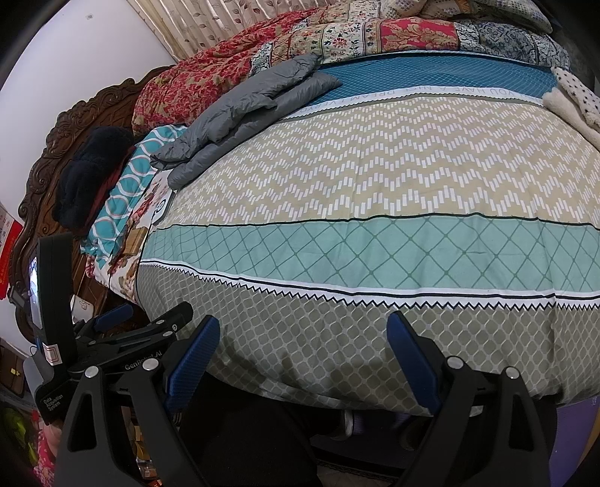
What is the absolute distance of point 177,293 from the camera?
0.933 ft

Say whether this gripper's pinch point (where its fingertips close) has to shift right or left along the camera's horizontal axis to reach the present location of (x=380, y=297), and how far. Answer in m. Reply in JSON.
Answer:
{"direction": "right", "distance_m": 0.069}

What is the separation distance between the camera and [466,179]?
0.187 m

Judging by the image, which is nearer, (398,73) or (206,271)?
(206,271)

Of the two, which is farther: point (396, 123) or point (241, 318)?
point (396, 123)

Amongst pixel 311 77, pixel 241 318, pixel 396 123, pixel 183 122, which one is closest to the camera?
pixel 241 318

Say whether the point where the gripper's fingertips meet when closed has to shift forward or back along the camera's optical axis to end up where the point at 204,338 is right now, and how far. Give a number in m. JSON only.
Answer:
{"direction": "back", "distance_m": 0.035}

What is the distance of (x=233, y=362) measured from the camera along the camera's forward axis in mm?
231

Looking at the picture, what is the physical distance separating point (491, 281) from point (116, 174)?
100.3 cm

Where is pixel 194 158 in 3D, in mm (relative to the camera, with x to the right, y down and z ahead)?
(-241, -220, 453)

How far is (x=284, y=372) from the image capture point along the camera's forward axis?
0.192 meters

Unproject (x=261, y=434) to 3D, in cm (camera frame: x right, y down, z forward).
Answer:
(-4.0, 19.0, 18.6)

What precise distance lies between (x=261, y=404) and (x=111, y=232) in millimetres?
725

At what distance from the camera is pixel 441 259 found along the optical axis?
0.556 feet

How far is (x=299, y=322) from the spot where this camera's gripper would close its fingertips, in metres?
0.079

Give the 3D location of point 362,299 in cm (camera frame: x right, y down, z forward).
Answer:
(5.5, 3.9, 19.3)

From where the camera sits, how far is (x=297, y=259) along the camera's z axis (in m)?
0.246

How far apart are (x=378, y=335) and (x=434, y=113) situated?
1.068ft

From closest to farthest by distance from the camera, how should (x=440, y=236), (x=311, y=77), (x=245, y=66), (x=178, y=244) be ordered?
(x=440, y=236) < (x=178, y=244) < (x=311, y=77) < (x=245, y=66)

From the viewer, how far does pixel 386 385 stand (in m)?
0.150

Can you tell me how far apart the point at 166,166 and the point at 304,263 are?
18.91 inches

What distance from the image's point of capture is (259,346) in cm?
20.9

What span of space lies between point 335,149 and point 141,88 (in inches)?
47.82

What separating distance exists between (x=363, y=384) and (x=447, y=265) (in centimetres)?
12.1

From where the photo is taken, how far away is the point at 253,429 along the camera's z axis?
0.190 meters

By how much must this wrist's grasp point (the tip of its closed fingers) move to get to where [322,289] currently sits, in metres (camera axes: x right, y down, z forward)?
(0.021, -0.004, 0.085)
